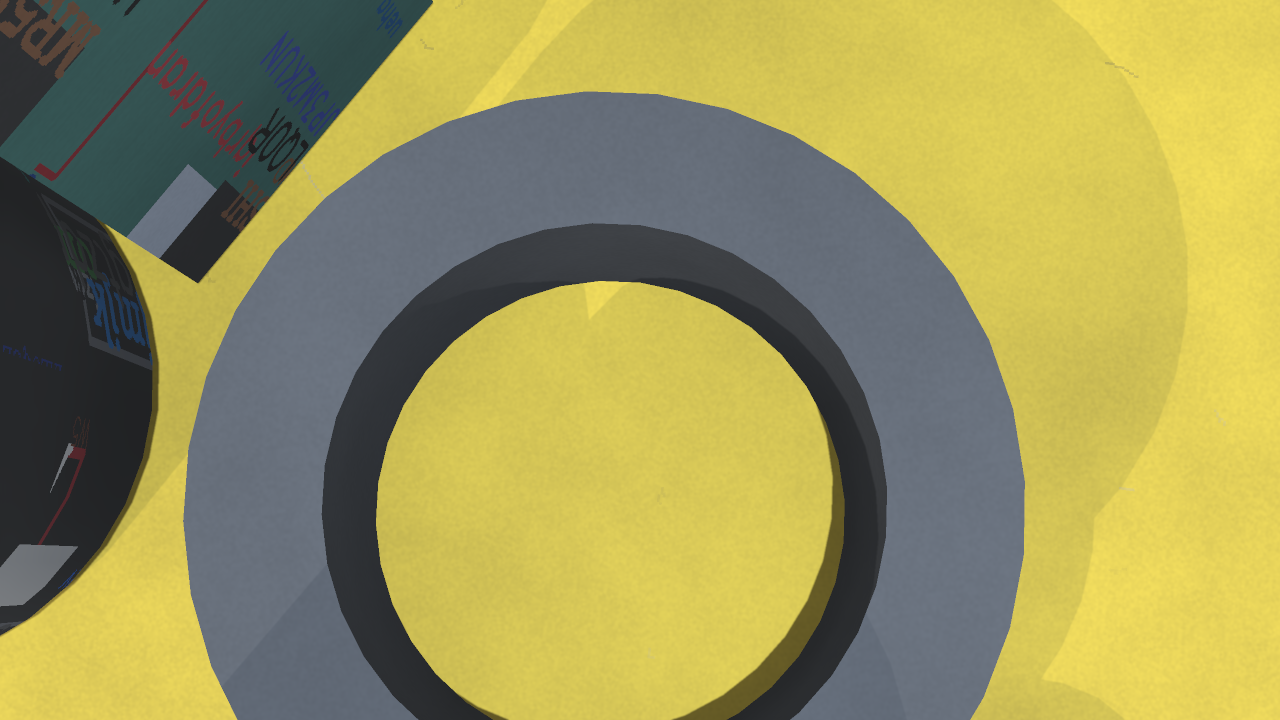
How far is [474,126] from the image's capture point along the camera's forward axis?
0.24 m

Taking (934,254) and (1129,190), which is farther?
(1129,190)

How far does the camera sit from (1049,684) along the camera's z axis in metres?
0.28

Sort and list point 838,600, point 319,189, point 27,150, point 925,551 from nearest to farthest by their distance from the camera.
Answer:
point 27,150
point 925,551
point 838,600
point 319,189

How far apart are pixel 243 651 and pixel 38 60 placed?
3.28 inches

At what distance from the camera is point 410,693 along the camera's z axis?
240 millimetres

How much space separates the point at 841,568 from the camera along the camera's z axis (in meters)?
0.27

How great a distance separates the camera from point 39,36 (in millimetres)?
184

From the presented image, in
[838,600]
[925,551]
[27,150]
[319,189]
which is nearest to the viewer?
[27,150]

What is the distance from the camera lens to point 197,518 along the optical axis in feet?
0.76

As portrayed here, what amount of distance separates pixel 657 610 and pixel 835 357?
6.0 centimetres

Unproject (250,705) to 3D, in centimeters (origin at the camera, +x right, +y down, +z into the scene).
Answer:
(-5.2, 4.6, 22.8)

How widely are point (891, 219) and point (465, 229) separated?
0.06m

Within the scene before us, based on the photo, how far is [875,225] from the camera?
0.23 m

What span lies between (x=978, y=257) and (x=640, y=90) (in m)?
0.06

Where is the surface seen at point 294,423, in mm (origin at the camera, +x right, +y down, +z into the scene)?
(-47, 9, 232)

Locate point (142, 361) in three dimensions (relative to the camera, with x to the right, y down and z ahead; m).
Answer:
(-0.078, 0.000, 0.270)

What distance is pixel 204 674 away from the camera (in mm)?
275

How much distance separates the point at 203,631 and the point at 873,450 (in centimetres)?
9.4

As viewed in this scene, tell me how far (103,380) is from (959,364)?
0.12 meters

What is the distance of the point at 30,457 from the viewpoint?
22.6 cm

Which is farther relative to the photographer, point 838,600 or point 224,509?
point 838,600
